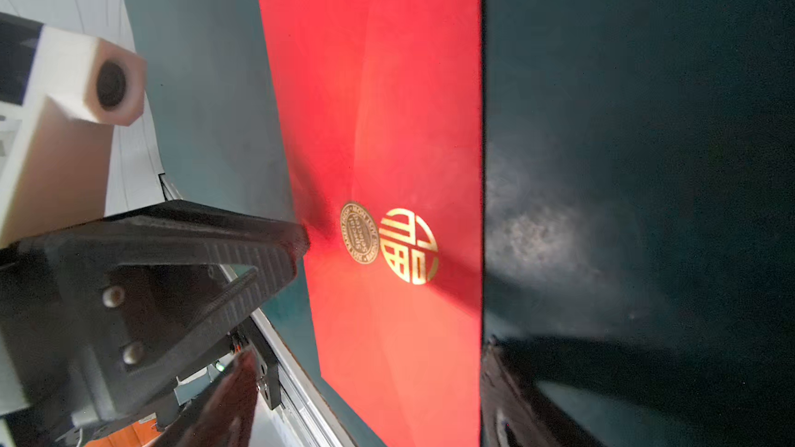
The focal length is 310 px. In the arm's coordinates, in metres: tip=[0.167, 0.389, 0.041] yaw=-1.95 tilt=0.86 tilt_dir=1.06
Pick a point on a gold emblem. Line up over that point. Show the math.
Gold emblem: at (408, 244)
Spot straight below the gripper: (425, 324)
Gap right in the image ≈ -0.010 m
Gap up in the image ≈ 0.027 m
Image right, in the arm's axes = (cos(yaw), sin(yaw)) = (cos(-1.95), sin(-1.95)) = (-0.370, -0.929)
Image up, in the arm's axes = (-sin(yaw), cos(yaw)) = (0.929, -0.370)
Move = gap right × image right + gap up × image up = -0.010 × (-0.370, -0.929) + 0.027 × (0.929, -0.370) = (0.029, -0.001) m
Target = tip + move = (0.167, 0.389) + (0.029, -0.001) = (0.196, 0.388) m
Length of the move = √(0.029² + (-0.001)²) = 0.029 m
Lined up already (within 0.02 m)? 0.029 ≥ 0.02, so no
